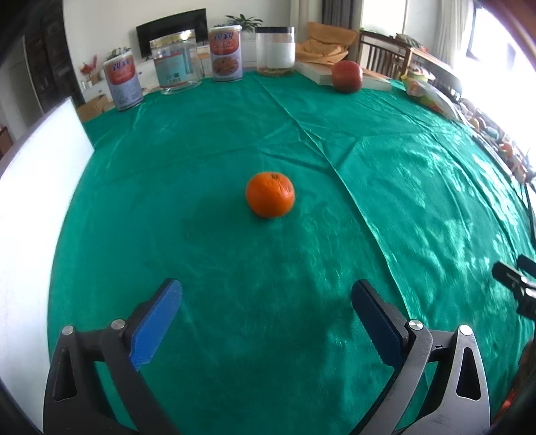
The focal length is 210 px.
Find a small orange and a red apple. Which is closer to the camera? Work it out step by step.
Small orange: at (270, 197), depth ≈ 13.2 cm
Red apple: at (347, 74), depth ≈ 27.1 cm
Depths: 13.2 < 27.1
Answer: small orange
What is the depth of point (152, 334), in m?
0.072
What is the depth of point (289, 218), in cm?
14.8
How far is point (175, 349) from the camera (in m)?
0.095
